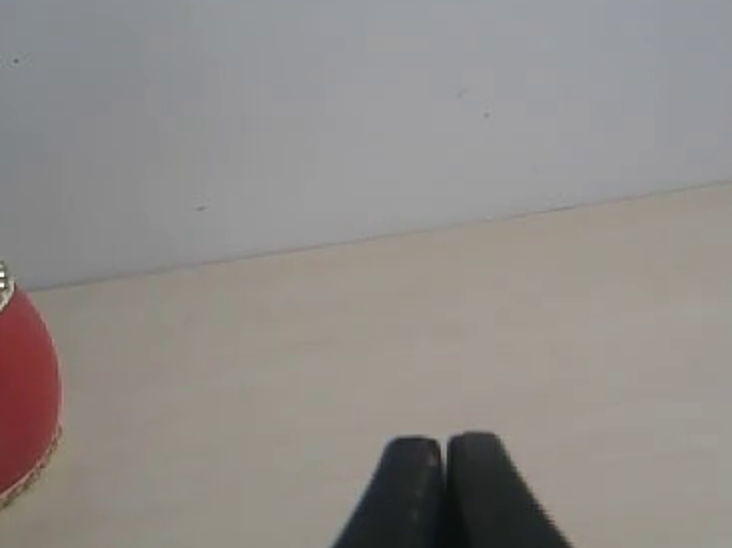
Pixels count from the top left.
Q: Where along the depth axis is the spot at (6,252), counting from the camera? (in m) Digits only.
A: 0.693
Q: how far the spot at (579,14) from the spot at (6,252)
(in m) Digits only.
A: 0.418
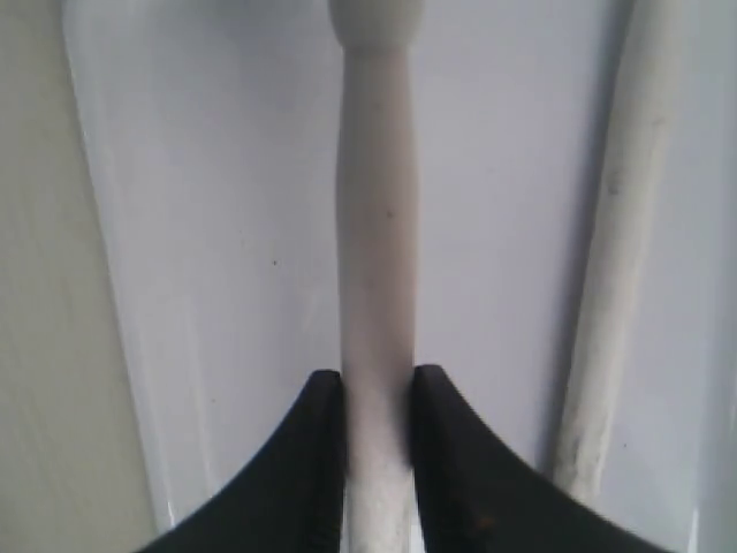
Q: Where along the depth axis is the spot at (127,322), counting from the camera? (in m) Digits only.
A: 0.170
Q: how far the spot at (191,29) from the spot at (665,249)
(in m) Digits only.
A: 0.147
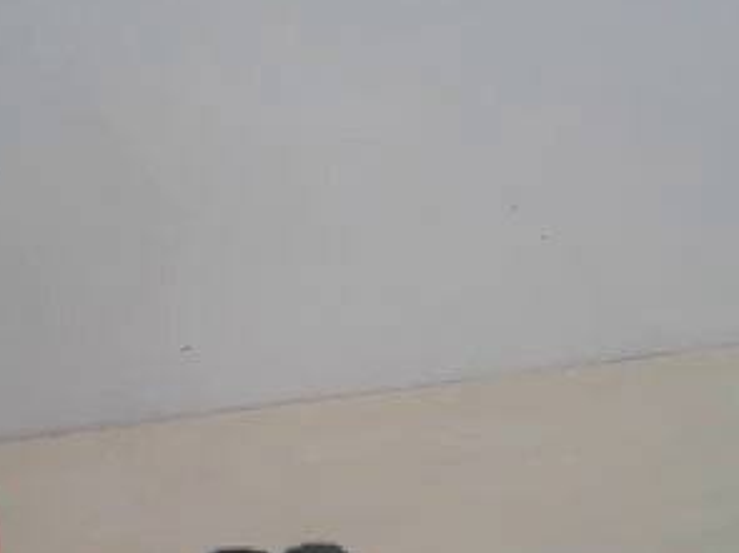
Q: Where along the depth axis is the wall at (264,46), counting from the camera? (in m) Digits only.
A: 0.625
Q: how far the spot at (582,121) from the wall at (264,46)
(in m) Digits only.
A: 0.168
